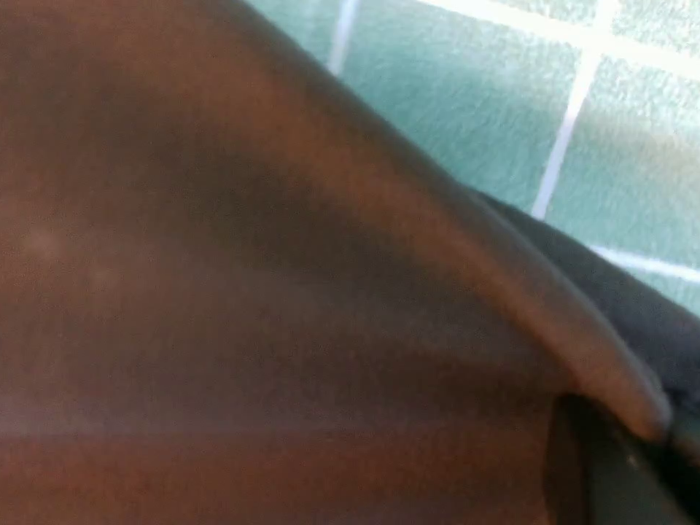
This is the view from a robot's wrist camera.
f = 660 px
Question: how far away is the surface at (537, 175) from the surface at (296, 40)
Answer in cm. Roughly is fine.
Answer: 5 cm

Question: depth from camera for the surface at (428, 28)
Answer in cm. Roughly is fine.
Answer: 13 cm

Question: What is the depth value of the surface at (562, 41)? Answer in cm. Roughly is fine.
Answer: 13 cm

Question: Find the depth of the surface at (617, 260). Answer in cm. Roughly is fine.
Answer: 14 cm

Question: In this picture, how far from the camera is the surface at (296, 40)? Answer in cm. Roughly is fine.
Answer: 13 cm

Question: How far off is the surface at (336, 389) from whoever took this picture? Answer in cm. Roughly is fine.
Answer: 14 cm

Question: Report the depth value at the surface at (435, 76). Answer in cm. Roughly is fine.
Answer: 13 cm

